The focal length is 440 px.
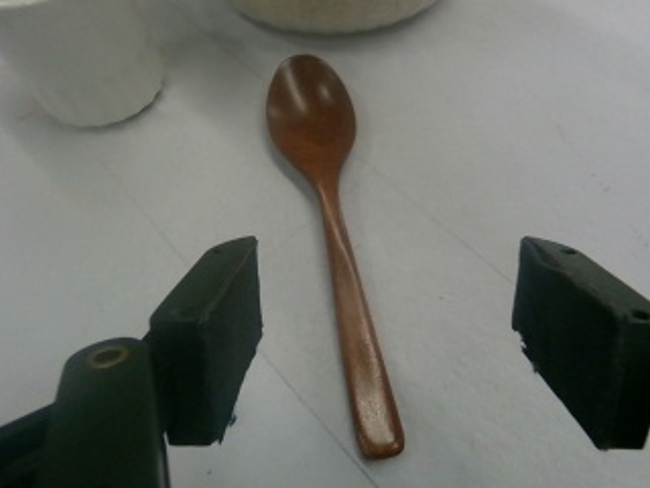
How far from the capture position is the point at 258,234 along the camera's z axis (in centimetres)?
19.5

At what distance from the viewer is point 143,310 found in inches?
7.15

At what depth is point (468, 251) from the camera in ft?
0.614

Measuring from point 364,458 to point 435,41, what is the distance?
0.220 metres

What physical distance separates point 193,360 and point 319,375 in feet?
0.335

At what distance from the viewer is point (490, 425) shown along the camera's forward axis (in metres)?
0.155

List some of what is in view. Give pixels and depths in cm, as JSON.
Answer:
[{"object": "spoon", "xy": [342, 245], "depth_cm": 18.5}]

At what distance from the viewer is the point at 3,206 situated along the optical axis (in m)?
0.208

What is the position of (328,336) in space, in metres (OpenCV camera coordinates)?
(0.001, 0.036, 0.173)

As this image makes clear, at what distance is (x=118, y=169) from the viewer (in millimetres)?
215

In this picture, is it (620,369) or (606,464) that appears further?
(606,464)

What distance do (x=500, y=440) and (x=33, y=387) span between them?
0.565 ft

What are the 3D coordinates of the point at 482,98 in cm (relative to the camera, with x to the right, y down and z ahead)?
(8.3, -7.7, 22.8)

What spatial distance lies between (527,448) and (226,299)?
0.129 metres

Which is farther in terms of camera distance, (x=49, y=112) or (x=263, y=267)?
(x=49, y=112)

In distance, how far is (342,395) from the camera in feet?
0.532

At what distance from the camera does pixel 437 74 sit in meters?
0.237

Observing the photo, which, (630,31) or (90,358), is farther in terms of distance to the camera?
(630,31)
